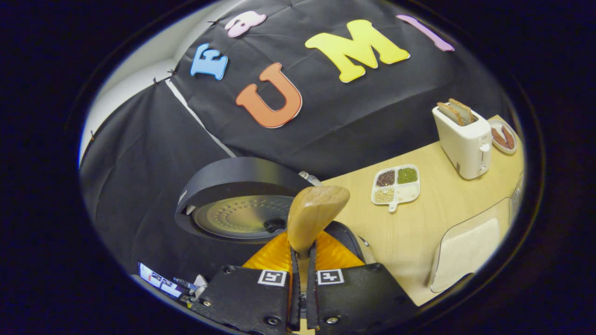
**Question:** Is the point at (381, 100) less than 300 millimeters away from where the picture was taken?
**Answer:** no

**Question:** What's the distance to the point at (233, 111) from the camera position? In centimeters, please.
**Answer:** 64.3

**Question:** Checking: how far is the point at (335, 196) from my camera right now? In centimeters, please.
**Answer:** 8.3

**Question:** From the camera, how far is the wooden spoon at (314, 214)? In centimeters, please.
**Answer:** 8.4

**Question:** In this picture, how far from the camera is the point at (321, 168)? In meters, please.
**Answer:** 0.749

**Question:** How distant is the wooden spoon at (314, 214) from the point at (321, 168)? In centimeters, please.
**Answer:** 67.4

